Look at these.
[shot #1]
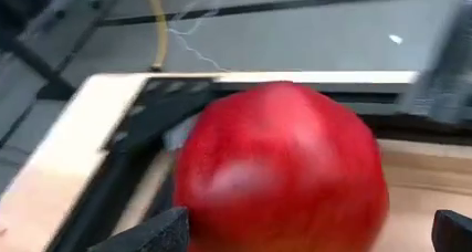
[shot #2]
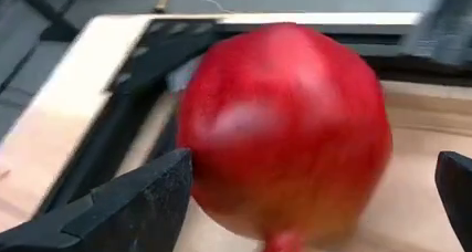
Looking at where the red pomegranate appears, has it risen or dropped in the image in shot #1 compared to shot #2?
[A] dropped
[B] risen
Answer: A
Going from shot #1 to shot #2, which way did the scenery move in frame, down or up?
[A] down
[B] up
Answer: B
